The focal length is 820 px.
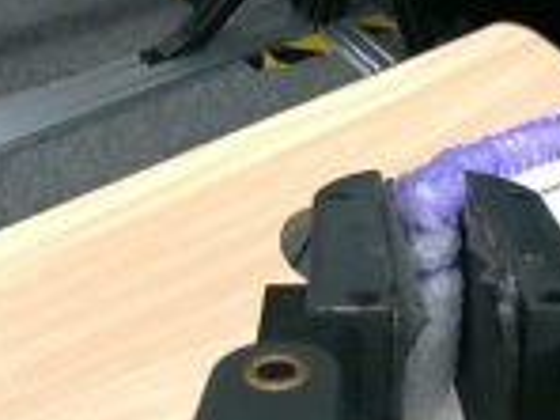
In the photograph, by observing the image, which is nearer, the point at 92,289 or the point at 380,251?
the point at 380,251

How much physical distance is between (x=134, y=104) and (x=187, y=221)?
972 mm

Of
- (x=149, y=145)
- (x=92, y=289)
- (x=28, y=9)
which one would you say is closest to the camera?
(x=92, y=289)

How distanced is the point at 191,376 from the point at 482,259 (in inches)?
10.54

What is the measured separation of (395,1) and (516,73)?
36.98 inches

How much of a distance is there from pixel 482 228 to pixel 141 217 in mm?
311

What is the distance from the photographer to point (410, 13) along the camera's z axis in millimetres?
1414

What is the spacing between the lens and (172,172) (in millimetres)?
409

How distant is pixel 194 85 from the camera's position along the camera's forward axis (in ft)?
4.529

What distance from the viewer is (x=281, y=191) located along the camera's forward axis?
413 millimetres

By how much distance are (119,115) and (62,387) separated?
1019 millimetres

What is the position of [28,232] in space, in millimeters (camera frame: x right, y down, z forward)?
(-109, 10, 371)

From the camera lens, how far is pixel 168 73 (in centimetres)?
136.9

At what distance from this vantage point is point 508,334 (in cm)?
7.5

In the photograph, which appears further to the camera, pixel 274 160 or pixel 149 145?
pixel 149 145

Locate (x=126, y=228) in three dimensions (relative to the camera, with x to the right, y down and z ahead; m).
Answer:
(-0.069, 0.008, 0.382)

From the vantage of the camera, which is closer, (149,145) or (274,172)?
(274,172)

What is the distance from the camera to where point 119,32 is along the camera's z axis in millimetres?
1421

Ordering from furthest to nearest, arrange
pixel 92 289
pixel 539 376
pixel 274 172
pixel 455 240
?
pixel 274 172, pixel 92 289, pixel 455 240, pixel 539 376

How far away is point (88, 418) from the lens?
32.2cm

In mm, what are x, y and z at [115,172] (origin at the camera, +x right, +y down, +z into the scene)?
(-240, -57, 1241)

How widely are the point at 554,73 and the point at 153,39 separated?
100.4 centimetres

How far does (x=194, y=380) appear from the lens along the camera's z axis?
34.0 cm
